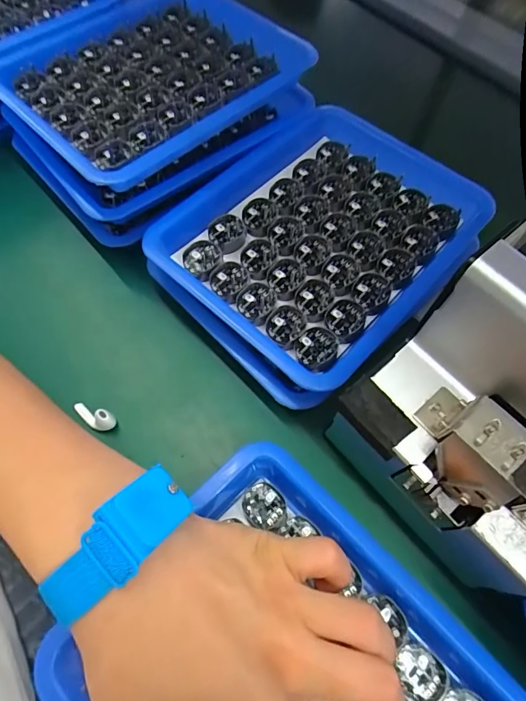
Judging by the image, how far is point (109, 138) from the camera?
30.9 cm

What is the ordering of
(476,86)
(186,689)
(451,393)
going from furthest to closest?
(476,86)
(451,393)
(186,689)

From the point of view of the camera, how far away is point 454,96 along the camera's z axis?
2.834ft

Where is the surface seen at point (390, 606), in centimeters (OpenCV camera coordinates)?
(7.2, 14.5, 24.2)

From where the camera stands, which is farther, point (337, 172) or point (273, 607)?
point (337, 172)

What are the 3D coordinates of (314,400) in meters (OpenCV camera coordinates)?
(0.034, 0.033, 0.279)

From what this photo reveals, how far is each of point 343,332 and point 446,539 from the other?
13.3cm

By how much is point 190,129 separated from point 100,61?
122 mm

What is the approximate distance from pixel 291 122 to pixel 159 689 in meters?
0.38

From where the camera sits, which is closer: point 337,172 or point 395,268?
point 395,268

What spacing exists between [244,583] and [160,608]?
37 millimetres

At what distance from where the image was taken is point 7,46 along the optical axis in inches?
13.14

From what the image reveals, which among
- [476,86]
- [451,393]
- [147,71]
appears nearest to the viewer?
[451,393]

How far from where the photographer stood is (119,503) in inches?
6.54

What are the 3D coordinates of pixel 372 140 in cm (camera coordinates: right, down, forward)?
(9.1, -17.5, 35.4)

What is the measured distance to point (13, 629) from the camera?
0.32 metres

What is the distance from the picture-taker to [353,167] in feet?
1.14

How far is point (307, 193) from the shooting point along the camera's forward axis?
33.2 cm

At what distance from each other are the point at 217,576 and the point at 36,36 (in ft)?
1.37

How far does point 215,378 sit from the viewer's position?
0.32 m

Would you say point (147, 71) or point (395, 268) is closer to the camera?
point (395, 268)

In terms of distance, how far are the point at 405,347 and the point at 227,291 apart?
126 mm

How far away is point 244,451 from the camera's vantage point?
26.6 cm
